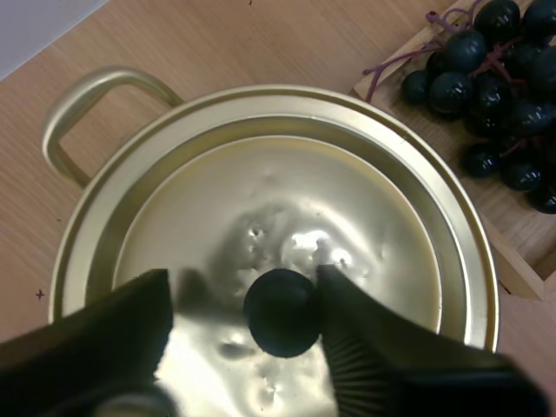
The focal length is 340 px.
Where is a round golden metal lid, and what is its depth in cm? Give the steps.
Pixel: (249, 182)
Edges: (60, 251), (488, 251)
Span in the image = 488 - 60 = 428 px
Real span ≈ 16.5 cm
Depth = focal length * real span / span in the image = 340 * 16.5 / 428 = 13.1 cm
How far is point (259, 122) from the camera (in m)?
0.135
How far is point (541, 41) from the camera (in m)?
0.170
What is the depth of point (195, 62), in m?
0.213
